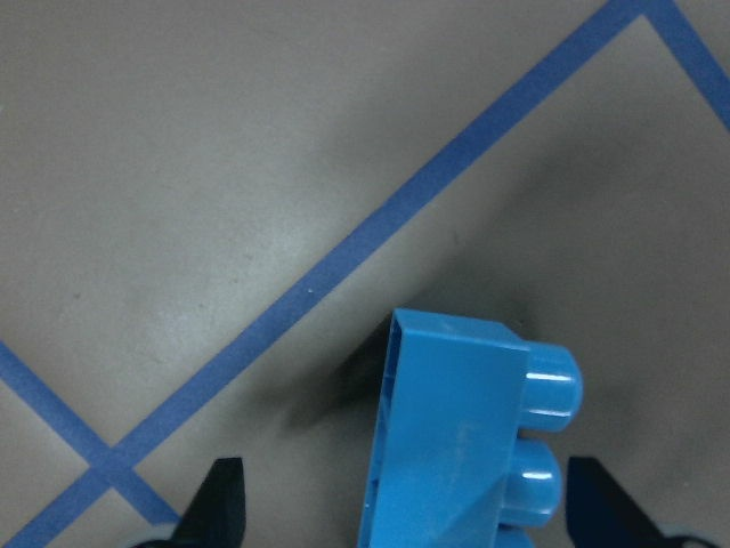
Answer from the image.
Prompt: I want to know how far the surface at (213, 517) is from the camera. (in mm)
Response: 117 mm

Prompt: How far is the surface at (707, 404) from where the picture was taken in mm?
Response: 186 mm

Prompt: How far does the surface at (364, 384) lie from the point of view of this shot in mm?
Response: 183 mm

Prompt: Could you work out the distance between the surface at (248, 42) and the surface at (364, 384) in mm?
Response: 118 mm

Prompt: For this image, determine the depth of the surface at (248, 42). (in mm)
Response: 167 mm

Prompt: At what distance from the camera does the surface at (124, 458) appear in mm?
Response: 185 mm

